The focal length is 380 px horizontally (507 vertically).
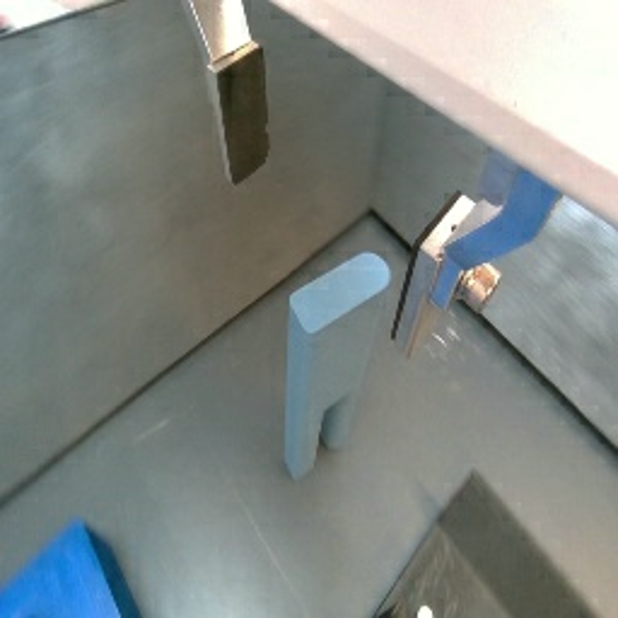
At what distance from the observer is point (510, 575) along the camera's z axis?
0.808 ft

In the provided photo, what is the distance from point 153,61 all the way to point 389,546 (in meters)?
0.330

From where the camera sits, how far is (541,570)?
237 mm

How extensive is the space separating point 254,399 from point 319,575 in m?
0.113

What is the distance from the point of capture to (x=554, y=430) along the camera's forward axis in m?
0.317

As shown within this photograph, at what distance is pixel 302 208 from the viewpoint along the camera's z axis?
1.229 feet

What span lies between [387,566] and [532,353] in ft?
0.637

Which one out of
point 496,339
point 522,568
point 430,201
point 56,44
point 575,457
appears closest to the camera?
point 522,568

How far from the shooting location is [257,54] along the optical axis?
0.115m

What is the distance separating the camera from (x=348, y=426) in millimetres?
280

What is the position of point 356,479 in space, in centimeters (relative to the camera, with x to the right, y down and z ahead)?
(4.2, 9.9, 29.1)

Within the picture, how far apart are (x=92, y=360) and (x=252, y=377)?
0.125m

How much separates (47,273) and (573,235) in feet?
1.395

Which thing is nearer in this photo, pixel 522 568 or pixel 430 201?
pixel 522 568

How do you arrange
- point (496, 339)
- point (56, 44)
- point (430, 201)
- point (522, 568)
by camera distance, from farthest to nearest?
point (430, 201) → point (496, 339) → point (56, 44) → point (522, 568)

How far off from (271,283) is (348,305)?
0.634 ft

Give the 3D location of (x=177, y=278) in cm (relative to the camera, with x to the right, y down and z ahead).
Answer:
(-10.5, -1.9, 31.7)

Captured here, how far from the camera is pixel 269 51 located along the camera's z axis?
34.4 centimetres

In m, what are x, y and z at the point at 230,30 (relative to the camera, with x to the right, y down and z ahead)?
(-0.022, -0.063, 0.113)

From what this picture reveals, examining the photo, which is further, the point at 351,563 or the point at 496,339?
the point at 496,339

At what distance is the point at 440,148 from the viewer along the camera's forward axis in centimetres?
38.6

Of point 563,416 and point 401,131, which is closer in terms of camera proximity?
point 563,416

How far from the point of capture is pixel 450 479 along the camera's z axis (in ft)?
0.965
